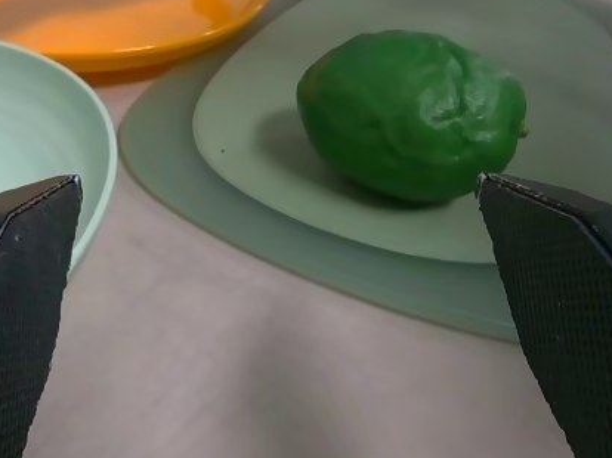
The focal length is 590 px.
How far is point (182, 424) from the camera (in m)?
0.130
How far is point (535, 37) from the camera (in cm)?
30.9
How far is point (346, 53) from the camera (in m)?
0.182
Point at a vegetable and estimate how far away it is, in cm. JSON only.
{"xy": [407, 111], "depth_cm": 16.5}
